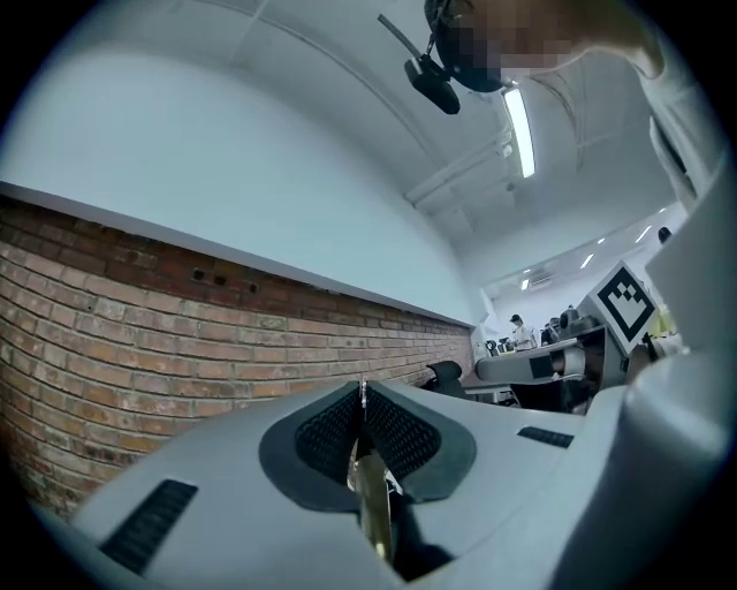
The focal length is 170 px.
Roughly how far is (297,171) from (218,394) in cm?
98.7

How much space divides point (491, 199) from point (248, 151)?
3.48 meters

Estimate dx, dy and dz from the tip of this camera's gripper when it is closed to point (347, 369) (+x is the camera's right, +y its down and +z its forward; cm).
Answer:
(-9.5, 28.7, 65.3)

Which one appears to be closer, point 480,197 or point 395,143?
point 395,143

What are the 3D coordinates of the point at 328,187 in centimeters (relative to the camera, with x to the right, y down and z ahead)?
(-20.7, -60.3, 86.7)

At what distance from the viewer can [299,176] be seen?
0.73m

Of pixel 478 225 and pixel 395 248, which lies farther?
pixel 478 225

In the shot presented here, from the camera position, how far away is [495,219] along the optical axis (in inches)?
107.78

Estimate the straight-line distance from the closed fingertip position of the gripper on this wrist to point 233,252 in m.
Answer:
0.58

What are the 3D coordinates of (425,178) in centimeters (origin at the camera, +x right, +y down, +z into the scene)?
(79.0, -156.5, 199.7)

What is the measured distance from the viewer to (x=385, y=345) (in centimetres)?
100.8

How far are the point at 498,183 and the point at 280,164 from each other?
2.78 meters

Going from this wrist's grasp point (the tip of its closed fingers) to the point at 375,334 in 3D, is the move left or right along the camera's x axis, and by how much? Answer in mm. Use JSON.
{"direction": "right", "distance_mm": 48}

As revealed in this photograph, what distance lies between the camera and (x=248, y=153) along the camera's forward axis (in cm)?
53.5

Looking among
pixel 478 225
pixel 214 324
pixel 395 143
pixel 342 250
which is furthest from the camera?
pixel 478 225

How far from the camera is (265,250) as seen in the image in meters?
0.51

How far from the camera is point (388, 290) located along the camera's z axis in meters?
0.96

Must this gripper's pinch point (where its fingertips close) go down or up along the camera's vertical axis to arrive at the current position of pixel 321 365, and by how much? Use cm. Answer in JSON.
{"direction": "down", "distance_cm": 23.8}

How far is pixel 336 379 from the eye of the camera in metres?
0.70

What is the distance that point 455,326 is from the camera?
2130 mm

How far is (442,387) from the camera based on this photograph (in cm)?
108.4

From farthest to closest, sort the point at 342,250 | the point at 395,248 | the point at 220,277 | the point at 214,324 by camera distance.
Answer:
the point at 395,248, the point at 342,250, the point at 220,277, the point at 214,324

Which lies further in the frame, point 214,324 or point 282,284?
point 282,284

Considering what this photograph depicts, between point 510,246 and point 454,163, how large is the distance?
2016mm

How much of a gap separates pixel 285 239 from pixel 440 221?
2849mm

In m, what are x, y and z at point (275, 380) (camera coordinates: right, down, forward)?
(-0.313, 0.297, 0.531)

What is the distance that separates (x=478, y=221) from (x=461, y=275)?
125.9cm
